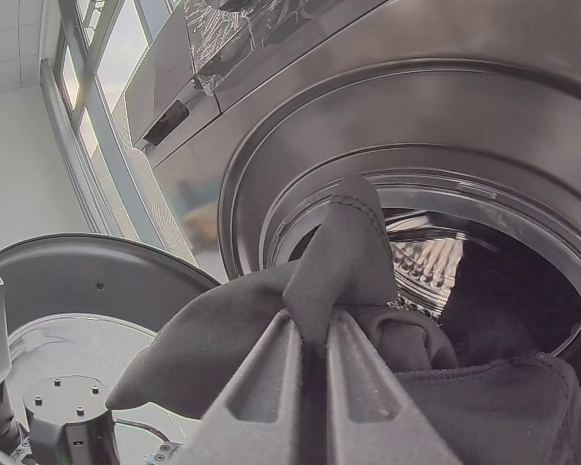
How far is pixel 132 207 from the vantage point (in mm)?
2433

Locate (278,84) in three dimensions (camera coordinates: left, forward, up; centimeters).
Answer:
(0.9, 18.3, 10.1)

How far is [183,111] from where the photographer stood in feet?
0.87

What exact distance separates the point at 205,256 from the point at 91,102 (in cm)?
261.2

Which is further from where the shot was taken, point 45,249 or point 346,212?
point 45,249

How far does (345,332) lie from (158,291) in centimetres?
28.1

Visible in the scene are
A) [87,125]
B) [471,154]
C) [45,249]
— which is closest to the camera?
[471,154]

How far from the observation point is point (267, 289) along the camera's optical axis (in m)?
0.10

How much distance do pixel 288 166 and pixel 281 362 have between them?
17.4 centimetres

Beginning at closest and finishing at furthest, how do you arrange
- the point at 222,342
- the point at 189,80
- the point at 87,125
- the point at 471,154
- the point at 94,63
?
1. the point at 222,342
2. the point at 471,154
3. the point at 189,80
4. the point at 94,63
5. the point at 87,125

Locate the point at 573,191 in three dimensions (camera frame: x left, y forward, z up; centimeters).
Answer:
(-14.9, 11.5, 1.2)

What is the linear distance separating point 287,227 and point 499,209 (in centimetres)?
16.8

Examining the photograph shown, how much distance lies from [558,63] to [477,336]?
359 millimetres

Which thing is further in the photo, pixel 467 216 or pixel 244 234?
pixel 244 234

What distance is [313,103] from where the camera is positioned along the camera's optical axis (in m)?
0.18

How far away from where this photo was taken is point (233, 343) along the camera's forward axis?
0.10 metres

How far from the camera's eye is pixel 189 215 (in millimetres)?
369

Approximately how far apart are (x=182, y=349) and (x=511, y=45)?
185mm

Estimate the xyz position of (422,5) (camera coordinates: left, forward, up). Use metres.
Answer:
(-0.065, 0.105, 0.107)

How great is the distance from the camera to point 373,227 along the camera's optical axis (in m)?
0.10

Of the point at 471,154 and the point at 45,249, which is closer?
the point at 471,154

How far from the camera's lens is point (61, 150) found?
2859 mm

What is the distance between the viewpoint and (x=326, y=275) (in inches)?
3.62
